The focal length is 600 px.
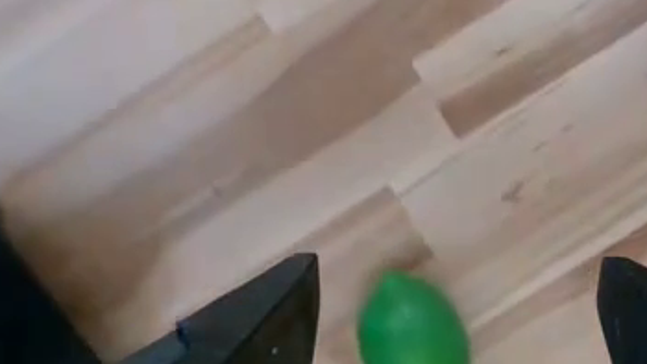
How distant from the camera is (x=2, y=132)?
302 millimetres

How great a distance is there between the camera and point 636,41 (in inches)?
10.66

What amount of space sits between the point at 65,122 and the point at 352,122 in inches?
5.24

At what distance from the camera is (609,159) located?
0.281 m

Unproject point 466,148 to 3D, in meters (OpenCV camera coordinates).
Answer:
(0.070, -0.016, 0.286)

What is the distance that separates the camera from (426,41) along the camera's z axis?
280 millimetres

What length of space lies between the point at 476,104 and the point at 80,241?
20.1 centimetres

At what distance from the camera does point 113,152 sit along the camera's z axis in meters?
0.300

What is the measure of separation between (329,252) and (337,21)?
11.1cm

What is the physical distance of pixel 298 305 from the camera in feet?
0.305

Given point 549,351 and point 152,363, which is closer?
point 152,363

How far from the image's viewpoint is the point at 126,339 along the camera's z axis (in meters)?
0.314

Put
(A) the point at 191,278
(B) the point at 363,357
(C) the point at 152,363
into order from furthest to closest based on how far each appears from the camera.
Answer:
1. (A) the point at 191,278
2. (B) the point at 363,357
3. (C) the point at 152,363

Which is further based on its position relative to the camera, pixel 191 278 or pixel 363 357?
pixel 191 278

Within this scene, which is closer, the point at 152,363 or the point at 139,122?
the point at 152,363

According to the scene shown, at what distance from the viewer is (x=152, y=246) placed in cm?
30.5

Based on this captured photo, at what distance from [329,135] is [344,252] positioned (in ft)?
0.190

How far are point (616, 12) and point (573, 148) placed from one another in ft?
0.226

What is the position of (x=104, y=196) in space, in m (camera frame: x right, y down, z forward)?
(-0.102, 0.007, 0.303)

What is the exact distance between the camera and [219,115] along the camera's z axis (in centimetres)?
29.3

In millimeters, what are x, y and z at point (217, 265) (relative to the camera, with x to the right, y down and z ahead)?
(-51, 41, 305)

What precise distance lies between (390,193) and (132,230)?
12.6cm

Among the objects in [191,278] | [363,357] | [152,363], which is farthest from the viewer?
[191,278]
